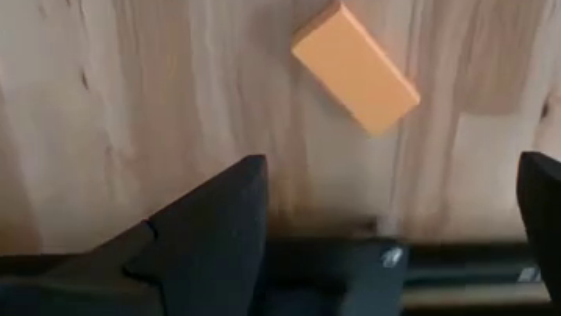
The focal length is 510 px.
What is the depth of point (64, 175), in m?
0.260
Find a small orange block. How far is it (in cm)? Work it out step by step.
Position in the image: (335, 47)
Edges: (312, 21), (397, 118)
Span in pixels = √((397 − 312)² + (118 − 21)²) = 129 px
Real span ≈ 6.4 cm
Distance from the camera = focal length × real span / span in pixels = 510 × 6.4 / 129 = 25.3 cm
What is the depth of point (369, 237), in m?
0.302
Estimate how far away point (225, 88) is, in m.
0.248
